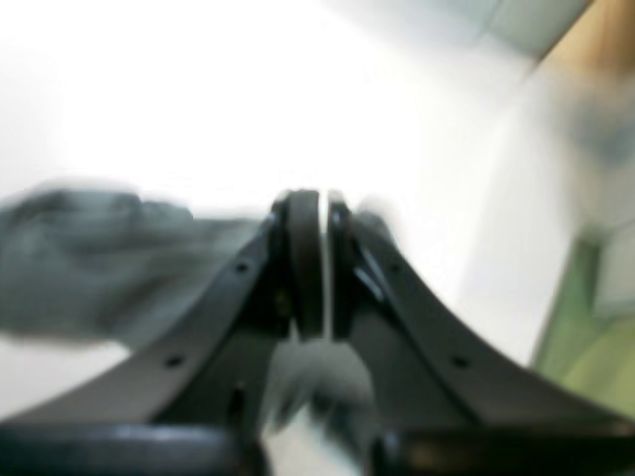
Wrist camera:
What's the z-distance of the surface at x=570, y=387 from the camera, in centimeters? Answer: Roughly 40.4 cm.
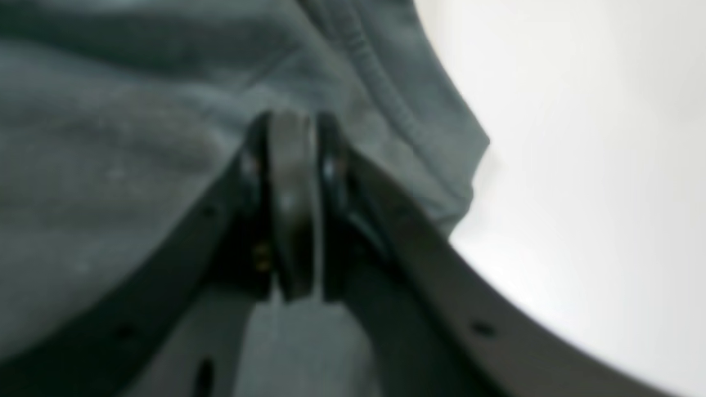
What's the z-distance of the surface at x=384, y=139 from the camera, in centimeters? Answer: Roughly 15.9 cm.
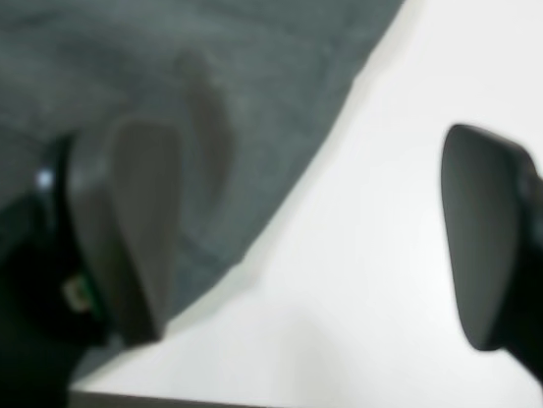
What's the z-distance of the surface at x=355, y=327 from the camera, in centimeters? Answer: Roughly 18.0 cm.
